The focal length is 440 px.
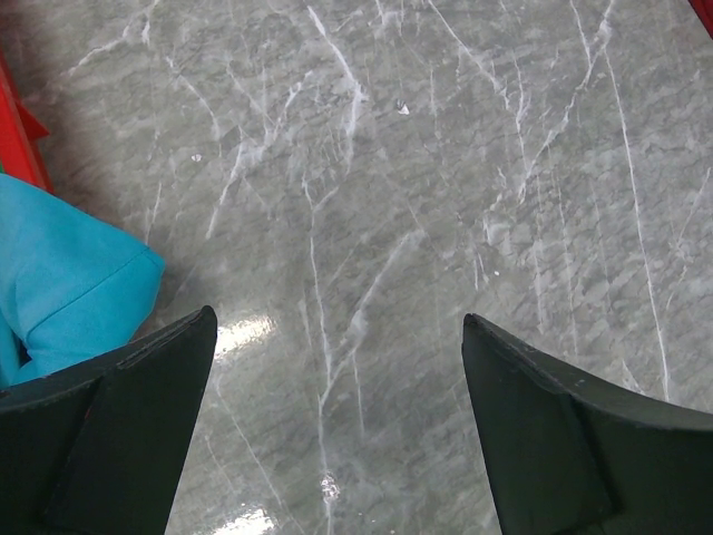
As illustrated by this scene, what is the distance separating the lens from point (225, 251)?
1.077ft

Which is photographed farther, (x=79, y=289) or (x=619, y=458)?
(x=79, y=289)

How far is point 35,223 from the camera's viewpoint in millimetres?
228

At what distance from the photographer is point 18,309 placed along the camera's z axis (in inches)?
8.66

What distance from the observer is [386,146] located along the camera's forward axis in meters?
0.365

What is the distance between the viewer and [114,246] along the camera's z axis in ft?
0.753

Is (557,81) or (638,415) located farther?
(557,81)

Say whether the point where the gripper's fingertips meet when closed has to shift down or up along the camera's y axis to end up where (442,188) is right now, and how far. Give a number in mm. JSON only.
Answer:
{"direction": "up", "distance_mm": 85}

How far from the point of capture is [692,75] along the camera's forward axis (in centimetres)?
42.7

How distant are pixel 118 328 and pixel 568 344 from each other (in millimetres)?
320

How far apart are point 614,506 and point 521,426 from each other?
31 millimetres

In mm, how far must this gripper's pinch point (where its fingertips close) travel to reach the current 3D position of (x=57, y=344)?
149

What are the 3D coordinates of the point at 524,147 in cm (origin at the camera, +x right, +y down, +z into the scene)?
(14.9, -10.8, 38.3)

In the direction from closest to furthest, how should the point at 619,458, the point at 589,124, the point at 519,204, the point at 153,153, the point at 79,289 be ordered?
the point at 619,458 < the point at 79,289 < the point at 153,153 < the point at 519,204 < the point at 589,124

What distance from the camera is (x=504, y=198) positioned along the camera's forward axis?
1.210 feet

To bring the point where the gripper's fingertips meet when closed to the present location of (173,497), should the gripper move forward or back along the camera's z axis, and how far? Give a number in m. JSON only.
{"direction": "back", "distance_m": 0.035}

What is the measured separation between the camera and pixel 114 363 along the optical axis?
0.314 ft

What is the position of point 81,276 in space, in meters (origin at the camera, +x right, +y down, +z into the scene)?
(-0.137, 0.003, 0.216)

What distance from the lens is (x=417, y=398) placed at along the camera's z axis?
32.4cm

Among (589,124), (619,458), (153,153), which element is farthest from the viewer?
(589,124)

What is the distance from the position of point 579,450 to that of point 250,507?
0.280 m

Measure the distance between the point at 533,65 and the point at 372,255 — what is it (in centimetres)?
24.3

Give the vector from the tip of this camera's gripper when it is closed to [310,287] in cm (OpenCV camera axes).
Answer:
(-2.8, -0.5, 18.2)

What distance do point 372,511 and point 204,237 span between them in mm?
232

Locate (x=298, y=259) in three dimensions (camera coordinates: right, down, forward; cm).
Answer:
(-4.4, -0.9, 33.5)

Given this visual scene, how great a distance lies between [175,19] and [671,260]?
474 mm

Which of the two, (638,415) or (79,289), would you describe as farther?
(79,289)
